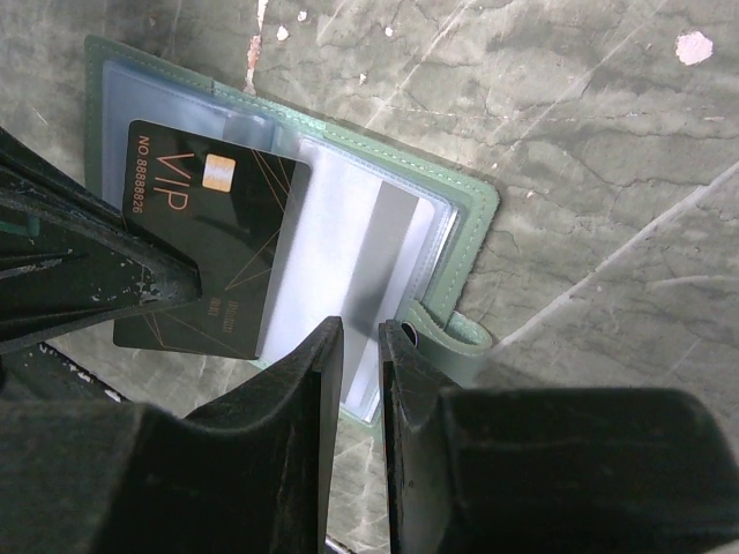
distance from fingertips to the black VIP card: 2.6 inches.
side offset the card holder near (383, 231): Right by 0.2 inches.
